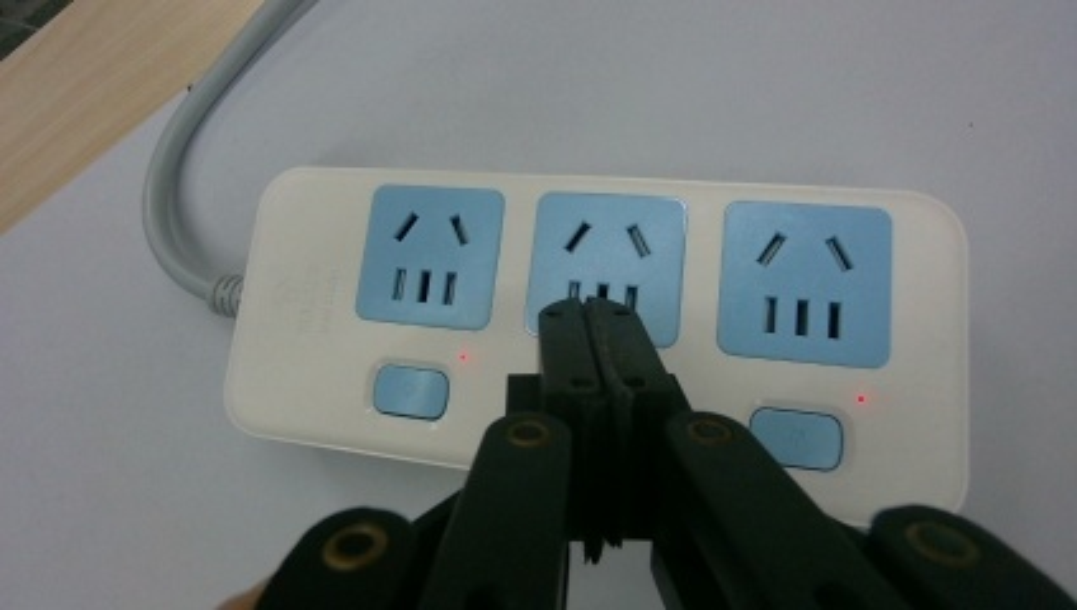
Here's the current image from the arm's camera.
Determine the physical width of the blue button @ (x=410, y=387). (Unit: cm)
Approx. 1.0 cm.
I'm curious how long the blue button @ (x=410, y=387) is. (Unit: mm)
Approx. 17 mm.
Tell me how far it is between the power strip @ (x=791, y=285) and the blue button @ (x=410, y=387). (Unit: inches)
Approx. 3.4 in.
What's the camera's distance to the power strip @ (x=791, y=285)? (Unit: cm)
Approx. 11.5 cm.
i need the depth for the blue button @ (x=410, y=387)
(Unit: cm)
Approx. 12.7 cm.
